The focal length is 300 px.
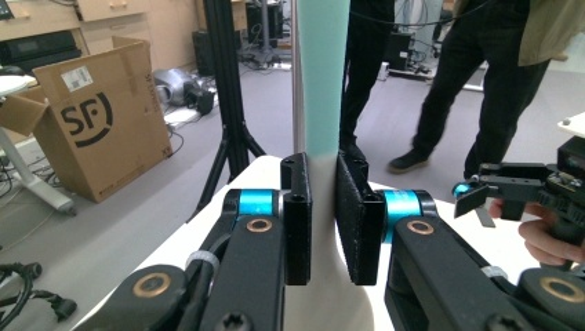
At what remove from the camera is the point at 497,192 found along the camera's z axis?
0.286m

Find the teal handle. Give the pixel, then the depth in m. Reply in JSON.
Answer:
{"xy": [322, 68], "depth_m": 0.083}

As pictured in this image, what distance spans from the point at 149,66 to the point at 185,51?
1.652 m

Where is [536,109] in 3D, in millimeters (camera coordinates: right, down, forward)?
(1950, -449, 2379)

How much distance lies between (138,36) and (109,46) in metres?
0.283

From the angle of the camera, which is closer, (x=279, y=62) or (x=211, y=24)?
(x=211, y=24)

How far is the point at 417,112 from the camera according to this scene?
7.722 ft

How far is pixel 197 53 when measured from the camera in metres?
2.975

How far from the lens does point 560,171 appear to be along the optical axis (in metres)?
0.274

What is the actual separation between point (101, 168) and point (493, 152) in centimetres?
182.6

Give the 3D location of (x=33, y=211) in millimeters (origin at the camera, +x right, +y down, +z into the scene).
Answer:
(-1261, 225, 1447)

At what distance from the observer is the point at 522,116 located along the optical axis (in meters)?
2.285

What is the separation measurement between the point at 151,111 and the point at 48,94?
0.504m

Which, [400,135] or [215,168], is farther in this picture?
[400,135]

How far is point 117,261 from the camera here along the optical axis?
1208 millimetres

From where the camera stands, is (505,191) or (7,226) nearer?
(505,191)

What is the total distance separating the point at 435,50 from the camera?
3188mm

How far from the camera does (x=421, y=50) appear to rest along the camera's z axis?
10.191 ft
